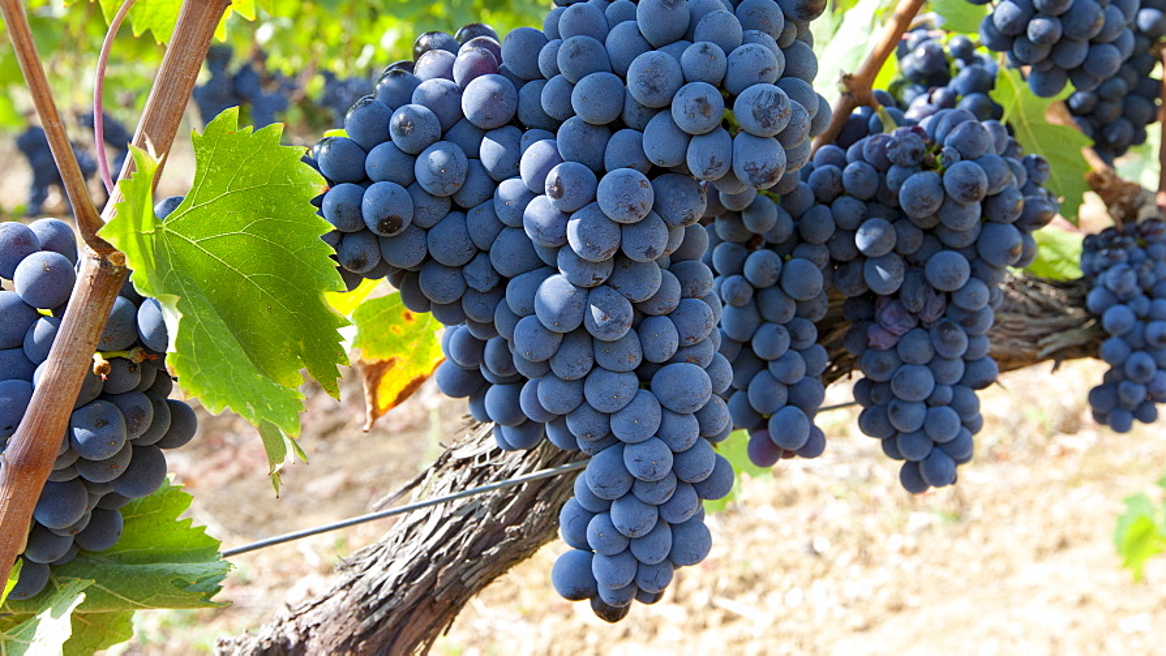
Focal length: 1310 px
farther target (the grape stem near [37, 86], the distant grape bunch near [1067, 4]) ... distant grape bunch
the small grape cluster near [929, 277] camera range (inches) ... 19.7
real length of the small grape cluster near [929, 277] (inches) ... 5.8
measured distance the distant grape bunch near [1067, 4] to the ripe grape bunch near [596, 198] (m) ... 0.256
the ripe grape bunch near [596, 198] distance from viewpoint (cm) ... 37.6
